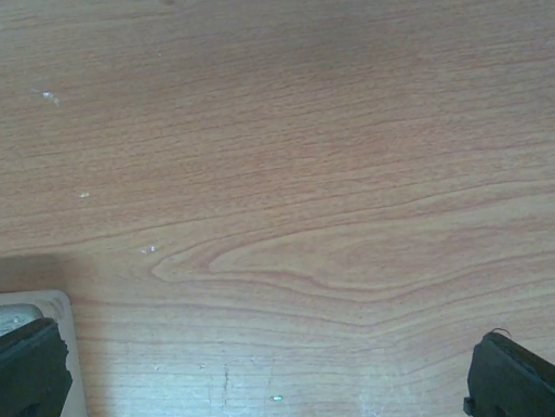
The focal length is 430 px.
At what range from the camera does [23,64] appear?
7.27 inches

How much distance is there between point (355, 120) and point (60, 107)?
0.431ft

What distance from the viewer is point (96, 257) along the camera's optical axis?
0.629ft

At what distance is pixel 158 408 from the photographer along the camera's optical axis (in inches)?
7.78

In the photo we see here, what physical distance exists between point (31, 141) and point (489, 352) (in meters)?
0.194

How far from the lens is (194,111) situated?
0.603 feet

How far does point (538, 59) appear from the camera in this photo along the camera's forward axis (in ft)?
0.579

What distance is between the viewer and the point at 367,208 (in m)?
0.185

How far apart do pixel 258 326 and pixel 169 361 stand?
0.147 ft

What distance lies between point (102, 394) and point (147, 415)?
0.077 feet

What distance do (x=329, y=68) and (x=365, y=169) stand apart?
46 millimetres

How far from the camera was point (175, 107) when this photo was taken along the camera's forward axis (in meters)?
0.184

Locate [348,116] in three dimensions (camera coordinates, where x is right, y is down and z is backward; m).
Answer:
(0.030, -0.039, -0.182)

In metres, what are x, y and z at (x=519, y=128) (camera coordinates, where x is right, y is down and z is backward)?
(0.102, -0.034, -0.179)

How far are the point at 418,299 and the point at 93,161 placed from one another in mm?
157

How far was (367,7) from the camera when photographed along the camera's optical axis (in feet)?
0.581

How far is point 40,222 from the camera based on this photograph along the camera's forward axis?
19.1 cm

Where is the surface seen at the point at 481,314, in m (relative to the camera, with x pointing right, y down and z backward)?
(0.089, 0.046, -0.188)
